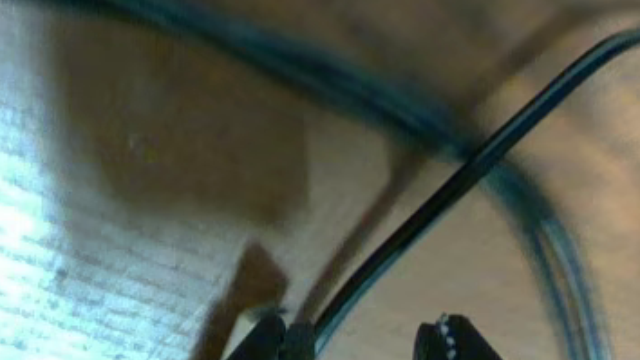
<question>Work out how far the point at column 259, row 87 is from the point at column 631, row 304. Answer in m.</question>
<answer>0.112 meters.</answer>
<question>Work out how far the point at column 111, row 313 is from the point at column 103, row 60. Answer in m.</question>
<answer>0.047 meters.</answer>
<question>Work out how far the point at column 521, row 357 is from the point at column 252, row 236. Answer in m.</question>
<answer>0.076 meters.</answer>
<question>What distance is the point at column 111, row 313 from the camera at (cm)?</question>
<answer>11.4 centimeters.</answer>
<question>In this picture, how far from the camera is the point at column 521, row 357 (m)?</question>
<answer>0.144 meters.</answer>
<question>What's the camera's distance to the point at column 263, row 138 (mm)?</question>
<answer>111 millimeters.</answer>
